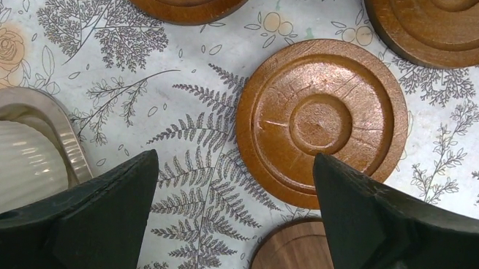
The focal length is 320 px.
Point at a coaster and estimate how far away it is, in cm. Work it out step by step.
Location: (323, 105)
Opposite edges: (240, 153), (399, 87)
Span in pixels = √((399 - 240)² + (153 - 87)²) = 172 px
True span ≈ 10.9 cm
Distance = focal length × true span / span in pixels = 320 × 10.9 / 172 = 20.3 cm
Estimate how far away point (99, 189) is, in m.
0.095
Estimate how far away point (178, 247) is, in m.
0.222
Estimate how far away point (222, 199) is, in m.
0.218
